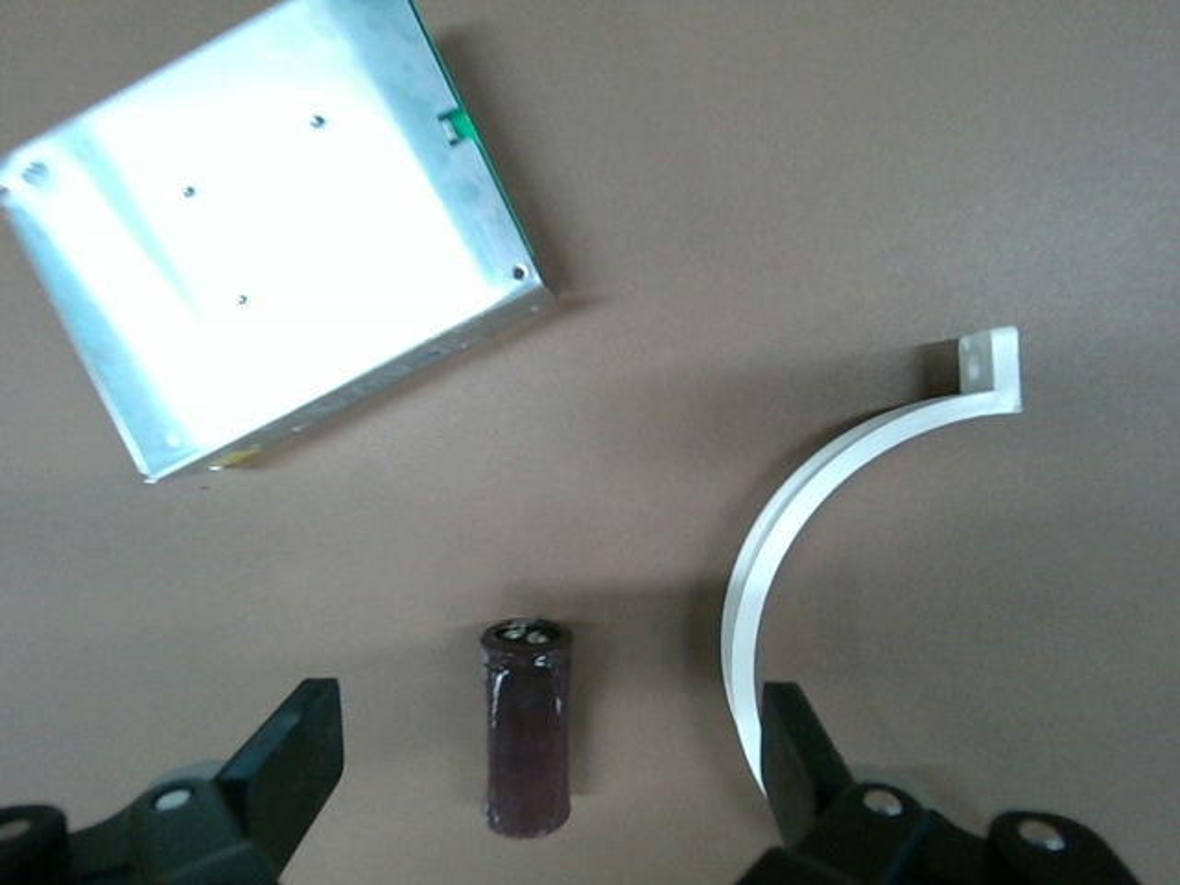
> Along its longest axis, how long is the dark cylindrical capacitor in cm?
6.7 centimetres
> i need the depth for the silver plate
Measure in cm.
19.9 centimetres
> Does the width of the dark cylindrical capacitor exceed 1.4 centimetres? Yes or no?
yes
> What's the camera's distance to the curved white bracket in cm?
21.1 centimetres
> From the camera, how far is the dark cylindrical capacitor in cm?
22.2 centimetres
